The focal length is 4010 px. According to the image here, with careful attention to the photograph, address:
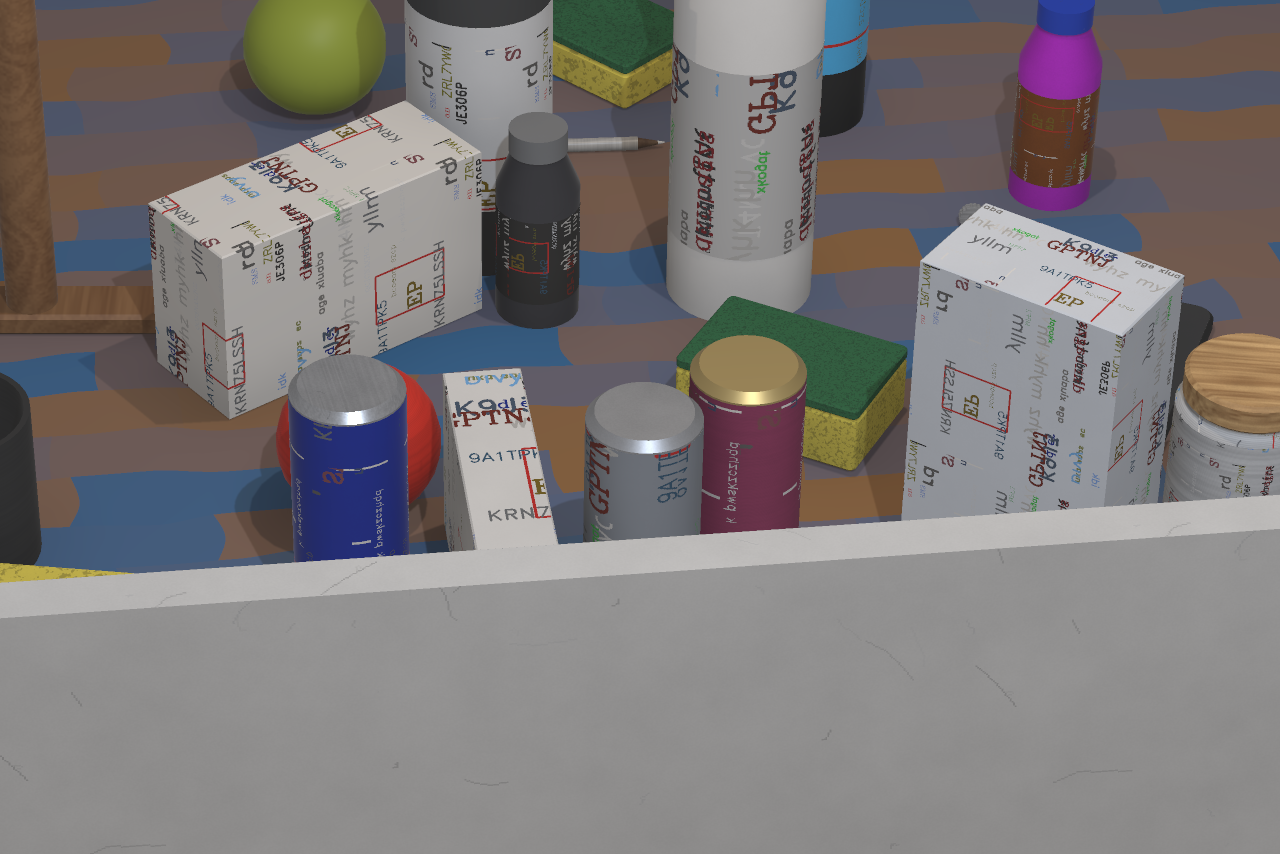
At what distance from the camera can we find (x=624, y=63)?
7.313ft

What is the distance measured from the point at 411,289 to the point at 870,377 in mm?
243

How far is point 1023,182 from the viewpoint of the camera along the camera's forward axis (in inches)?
85.29

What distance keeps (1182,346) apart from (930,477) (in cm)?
25.2

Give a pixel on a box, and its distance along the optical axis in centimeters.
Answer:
[1037, 372], 178.7 centimeters

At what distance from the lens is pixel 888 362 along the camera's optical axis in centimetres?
198.4

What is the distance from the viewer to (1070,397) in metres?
1.783

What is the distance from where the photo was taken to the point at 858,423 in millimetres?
1956

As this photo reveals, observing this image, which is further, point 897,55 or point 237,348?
point 897,55

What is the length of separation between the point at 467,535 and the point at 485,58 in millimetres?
323

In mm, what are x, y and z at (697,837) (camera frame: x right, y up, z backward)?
(21, -153, -1493)

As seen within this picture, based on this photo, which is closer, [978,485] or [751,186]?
[978,485]

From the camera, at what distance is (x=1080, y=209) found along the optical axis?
2.171m

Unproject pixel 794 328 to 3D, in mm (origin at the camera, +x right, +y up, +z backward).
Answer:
(77, 49, -2007)

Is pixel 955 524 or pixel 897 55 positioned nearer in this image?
pixel 955 524

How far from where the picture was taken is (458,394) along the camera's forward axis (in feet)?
6.122

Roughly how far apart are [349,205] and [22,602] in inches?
24.18

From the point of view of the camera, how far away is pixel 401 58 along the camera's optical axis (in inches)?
89.99
